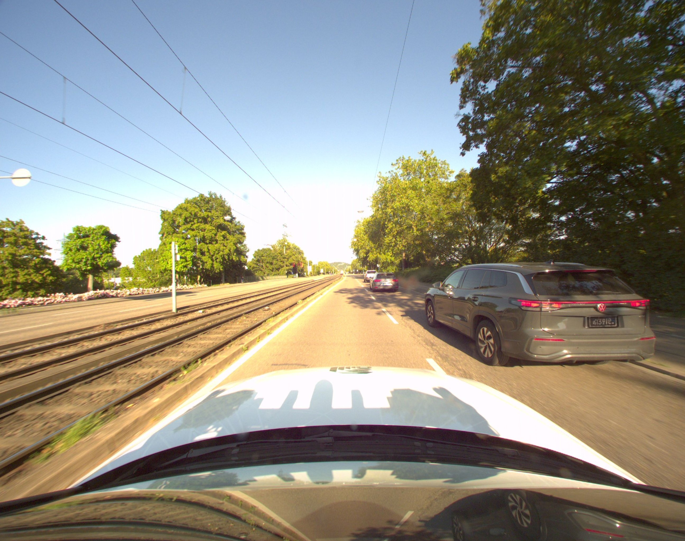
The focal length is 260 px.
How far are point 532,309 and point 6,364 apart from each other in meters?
10.1

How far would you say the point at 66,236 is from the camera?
21885mm

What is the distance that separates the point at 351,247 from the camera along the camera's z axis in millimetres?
77571

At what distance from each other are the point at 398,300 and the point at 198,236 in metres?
36.6

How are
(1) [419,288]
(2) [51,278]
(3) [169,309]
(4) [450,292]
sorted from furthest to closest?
(2) [51,278]
(1) [419,288]
(3) [169,309]
(4) [450,292]

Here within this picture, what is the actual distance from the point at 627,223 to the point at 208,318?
14450mm

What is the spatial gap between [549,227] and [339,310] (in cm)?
1039

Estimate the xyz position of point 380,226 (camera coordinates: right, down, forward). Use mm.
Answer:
(5817, -7364, 45179)

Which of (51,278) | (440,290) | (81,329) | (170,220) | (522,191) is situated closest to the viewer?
(440,290)

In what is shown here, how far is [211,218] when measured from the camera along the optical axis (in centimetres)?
4200

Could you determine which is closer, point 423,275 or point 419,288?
point 419,288

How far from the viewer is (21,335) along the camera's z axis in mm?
8415

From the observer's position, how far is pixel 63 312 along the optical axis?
14.8 meters

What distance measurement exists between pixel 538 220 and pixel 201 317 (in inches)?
601

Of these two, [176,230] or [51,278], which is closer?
[51,278]

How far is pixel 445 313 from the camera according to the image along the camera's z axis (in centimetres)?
577

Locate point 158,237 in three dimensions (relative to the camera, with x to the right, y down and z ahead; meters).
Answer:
(-30.14, -4.88, 40.82)

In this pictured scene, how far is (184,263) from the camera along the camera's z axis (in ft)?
112

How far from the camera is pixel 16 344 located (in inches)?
265

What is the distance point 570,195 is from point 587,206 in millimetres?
1626

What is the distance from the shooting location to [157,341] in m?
6.84

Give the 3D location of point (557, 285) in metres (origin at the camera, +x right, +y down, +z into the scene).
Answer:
(2.43, 0.19, 2.97)

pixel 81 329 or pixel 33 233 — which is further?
pixel 33 233
